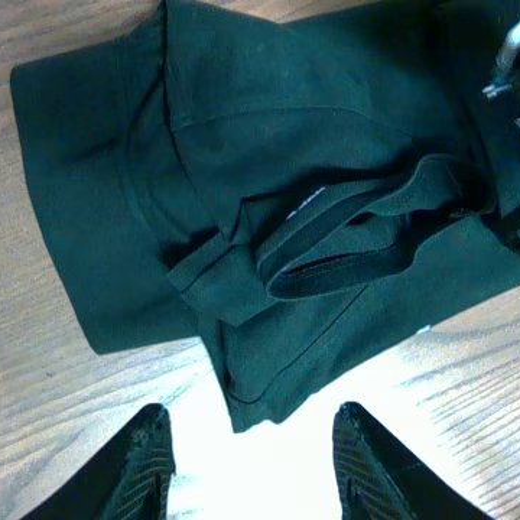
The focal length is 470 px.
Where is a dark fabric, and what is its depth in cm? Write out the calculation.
Location: (226, 129)
Edges: (60, 276), (467, 114)
Apparent size = sqrt((467 - 60)**2 + (276 - 114)**2) = 438 px
Actual size ~ 27.3 cm
Depth = focal length * actual size / apparent size = 470 * 27.3 / 438 = 29.3 cm
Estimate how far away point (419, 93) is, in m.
0.299
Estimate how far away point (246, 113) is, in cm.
27.1
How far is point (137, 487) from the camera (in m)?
0.072
